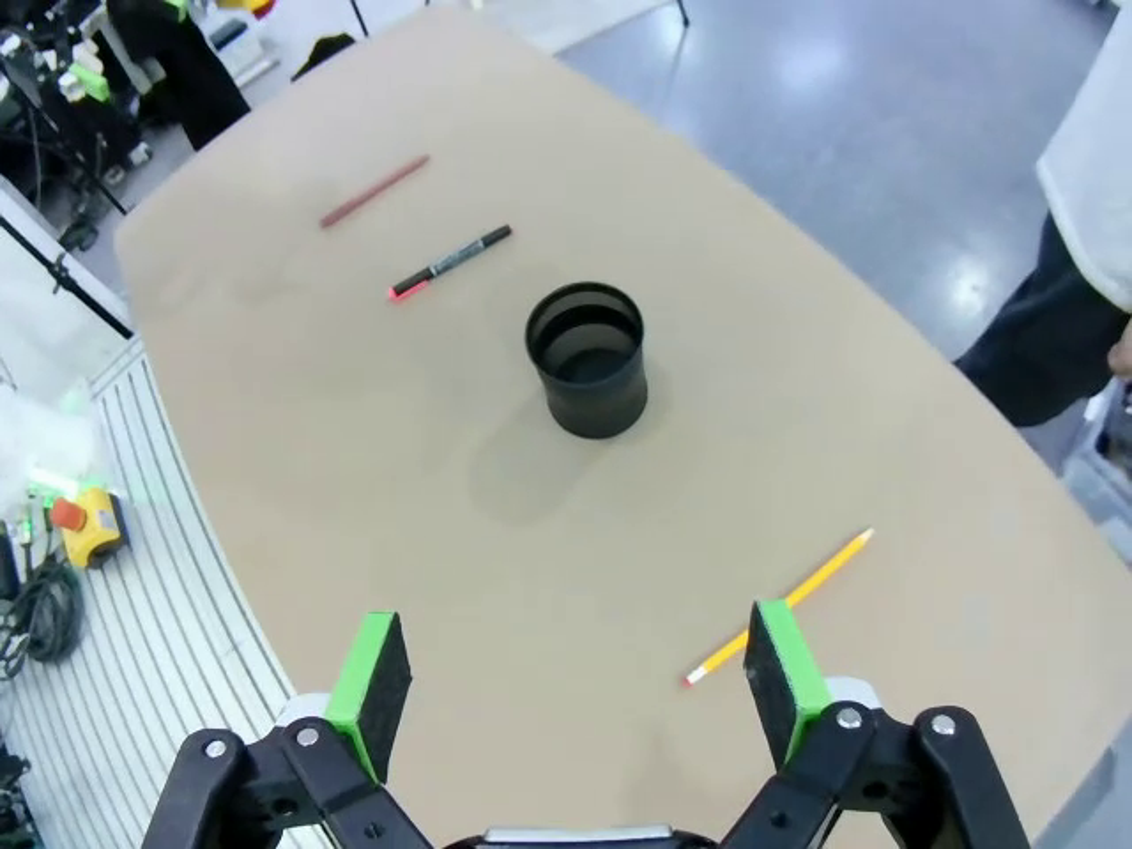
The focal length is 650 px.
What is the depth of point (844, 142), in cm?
177.7
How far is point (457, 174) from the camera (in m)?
0.64
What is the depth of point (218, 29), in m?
2.31
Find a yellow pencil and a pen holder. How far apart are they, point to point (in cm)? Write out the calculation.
Yellow pencil: pixel (862, 538), depth ≈ 44.4 cm
Pen holder: pixel (588, 326), depth ≈ 47.6 cm
Offset in the image plane ≈ 25.9 cm
Depth offset = 47.6 - 44.4 = 3.2 cm
Total distance = √(offset in the image plane² + depth offset²) = √(25.9² + 3.2²) = 26.1 cm
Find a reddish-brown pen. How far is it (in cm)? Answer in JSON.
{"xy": [407, 168], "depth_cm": 65.6}
